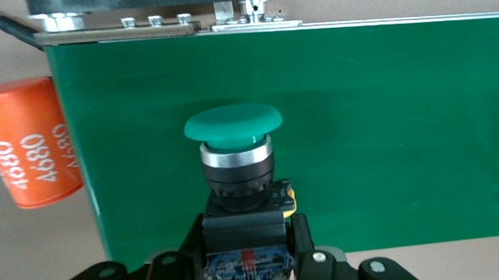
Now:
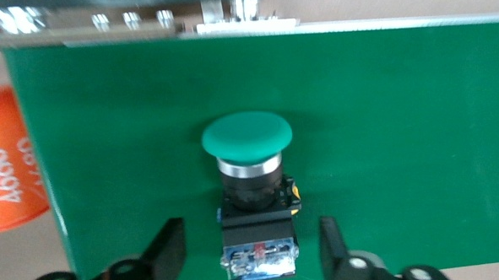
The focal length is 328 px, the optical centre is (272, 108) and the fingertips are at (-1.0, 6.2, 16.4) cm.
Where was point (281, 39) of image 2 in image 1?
[286, 36]
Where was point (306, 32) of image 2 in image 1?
[309, 28]
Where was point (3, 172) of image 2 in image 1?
[41, 155]
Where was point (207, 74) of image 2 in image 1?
[221, 67]
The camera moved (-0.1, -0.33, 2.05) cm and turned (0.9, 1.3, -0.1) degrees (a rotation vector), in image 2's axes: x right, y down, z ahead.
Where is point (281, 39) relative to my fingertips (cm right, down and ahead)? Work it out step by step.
Match in image 1: (286, 36)
Lens distortion: small
With the camera's turn undone = (286, 36) rotated by (-0.9, -1.3, 0.1) degrees = (279, 41)
Disparity in x = 279 − 281 = -2 px, too small to triangulate
Depth ≈ 14.9 cm
Right of the camera = (x − centre x) × depth ÷ focal length = (281 − 272) × 14.9 ÷ 328 = 0.4 cm
Down from the camera = (y − centre y) × depth ÷ focal length = (39 − 108) × 14.9 ÷ 328 = -3.1 cm
Offset = (right, down, depth) − fingertips = (0.4, -3.1, 14.9) − (-1.0, 6.2, 16.4) = (1.4, -9.3, -1.5) cm
Between the fingers? no
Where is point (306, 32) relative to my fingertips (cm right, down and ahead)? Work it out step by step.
Match in image 1: (309, 28)
Lens distortion: small
With the camera's turn undone = (309, 28) rotated by (-0.9, -1.3, 0.1) degrees = (301, 34)
Disparity in x = 301 − 306 = -5 px, too small to triangulate
Depth ≈ 14.9 cm
Right of the camera = (x − centre x) × depth ÷ focal length = (306 − 272) × 14.9 ÷ 328 = 1.5 cm
Down from the camera = (y − centre y) × depth ÷ focal length = (32 − 108) × 14.9 ÷ 328 = -3.5 cm
Offset = (right, down, depth) − fingertips = (1.5, -3.5, 14.9) − (-1.0, 6.2, 16.4) = (2.5, -9.7, -1.5) cm
Between the fingers? no
